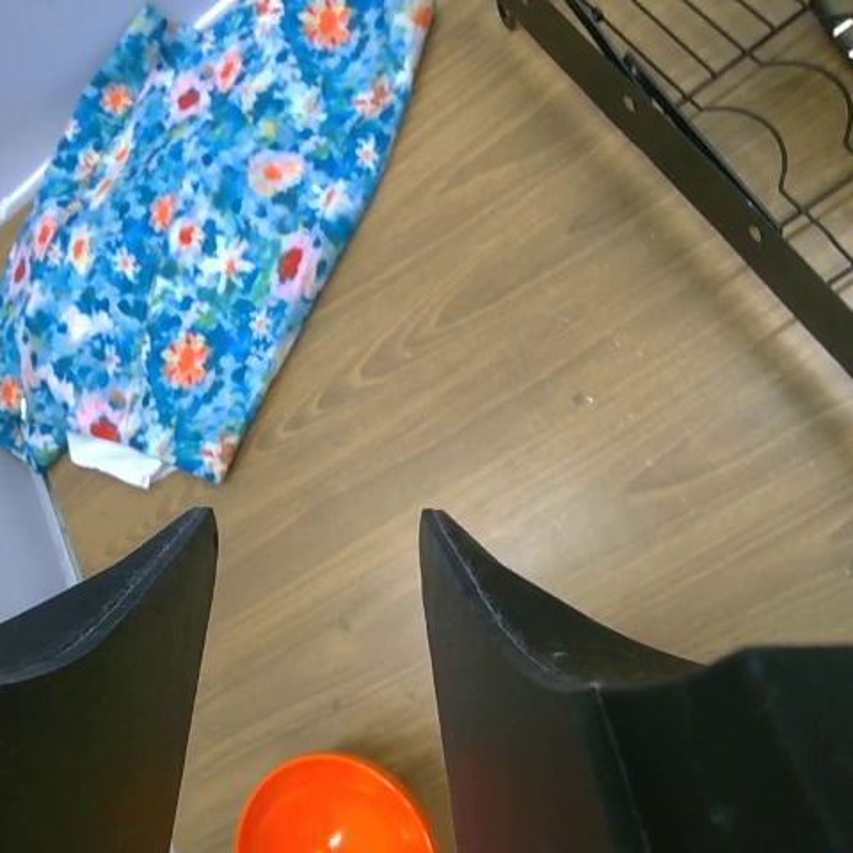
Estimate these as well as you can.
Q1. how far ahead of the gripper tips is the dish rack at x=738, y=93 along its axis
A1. 31.2 cm.

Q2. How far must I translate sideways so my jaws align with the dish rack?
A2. Right by 22.6 cm.

